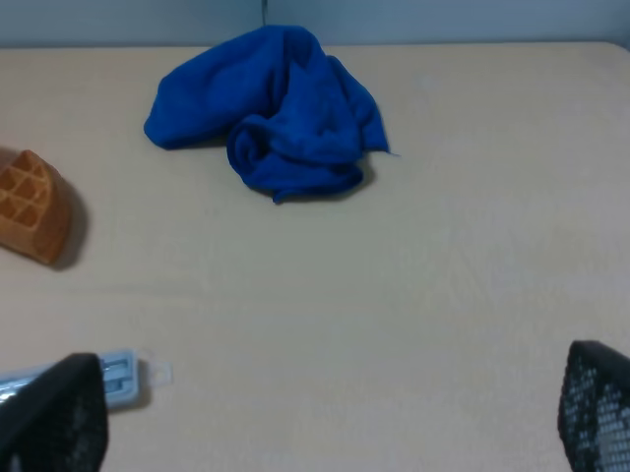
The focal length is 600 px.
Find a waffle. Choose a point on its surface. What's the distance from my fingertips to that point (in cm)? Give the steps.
Where the fingertips would meet: at (329, 385), depth ≈ 12.0 cm
Waffle: at (32, 206), depth ≈ 45.8 cm
Ahead = object depth - fingertip depth = 45.8 - 12.0 = 33.8 cm
Right of the fingertips ≈ -21.7 cm
Down from the fingertips ≈ -5.2 cm
Total distance = √(ahead² + right² + down²) = √(33.8² + (-21.7)² + (-5.2)²) = 40.5 cm
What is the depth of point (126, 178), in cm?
52.6
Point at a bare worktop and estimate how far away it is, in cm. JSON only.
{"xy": [443, 295], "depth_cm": 44.8}
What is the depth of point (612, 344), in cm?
42.2
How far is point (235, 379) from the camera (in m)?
0.404
